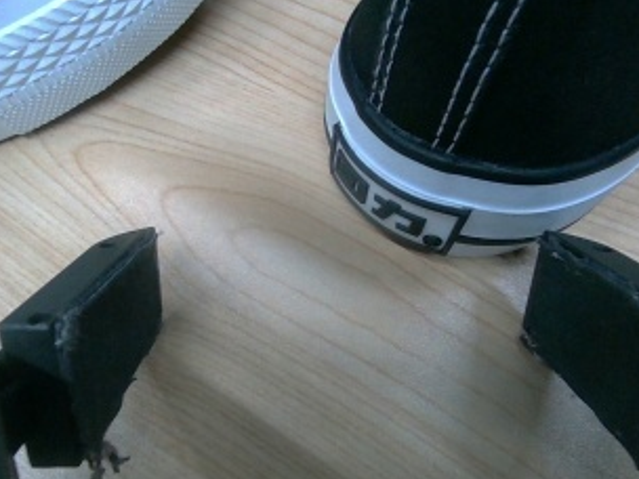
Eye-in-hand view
Give me the depth of pixel (404,316).
1. 20 mm
2. 61 mm
3. 35 mm
4. 106 mm
4. 106 mm
What's the z-distance of pixel (516,257) from the camera?
1. 59 mm
2. 114 mm
2. 114 mm
How far is pixel (404,316) away from pixel (526,332)?
1. 26 mm
2. 60 mm
3. 40 mm
4. 91 mm
1. 26 mm
Camera distance of pixel (295,265)?
1. 175 mm
2. 110 mm
2. 110 mm
How much distance lies between pixel (516,257) and pixel (156,347), point to point?
1. 88 mm
2. 135 mm
1. 88 mm
